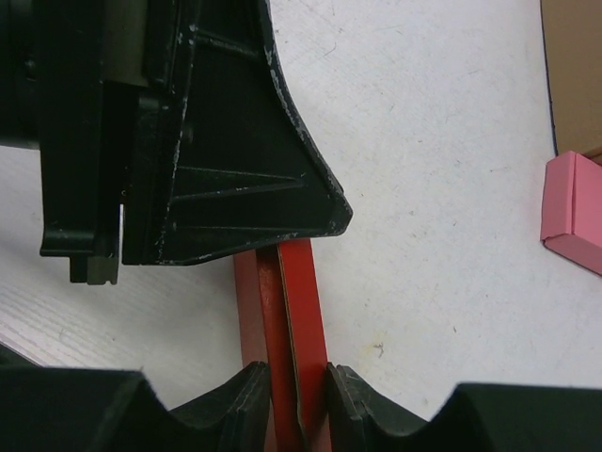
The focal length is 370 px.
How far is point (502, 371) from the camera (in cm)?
25.2
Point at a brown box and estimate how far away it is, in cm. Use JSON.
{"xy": [571, 21], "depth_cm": 33.4}
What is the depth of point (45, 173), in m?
0.080
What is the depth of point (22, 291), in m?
0.184
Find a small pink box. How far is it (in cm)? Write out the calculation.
Position in the image: (571, 209)
Edge pixels: (571, 152), (571, 260)
Size in the image = 260 - 152 = 108 px
Physical size ~ 8.7 cm
Depth = focal length * physical size / size in the image = 370 * 8.7 / 108 = 29.8 cm
